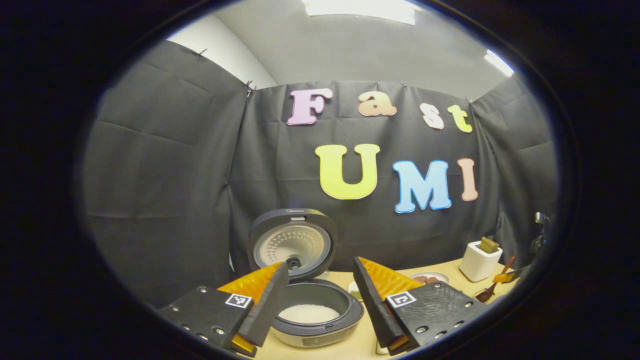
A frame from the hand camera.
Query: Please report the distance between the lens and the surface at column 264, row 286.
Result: I'd estimate 9.1 centimetres.
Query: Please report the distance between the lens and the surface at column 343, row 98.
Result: I'd estimate 92.2 centimetres.
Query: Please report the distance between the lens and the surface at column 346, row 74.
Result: I'd estimate 204.8 centimetres.
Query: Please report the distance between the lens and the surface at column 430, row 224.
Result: I'd estimate 71.4 centimetres.
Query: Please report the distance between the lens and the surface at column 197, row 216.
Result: I'd estimate 60.8 centimetres.
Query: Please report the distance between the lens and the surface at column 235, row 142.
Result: I'd estimate 91.2 centimetres.
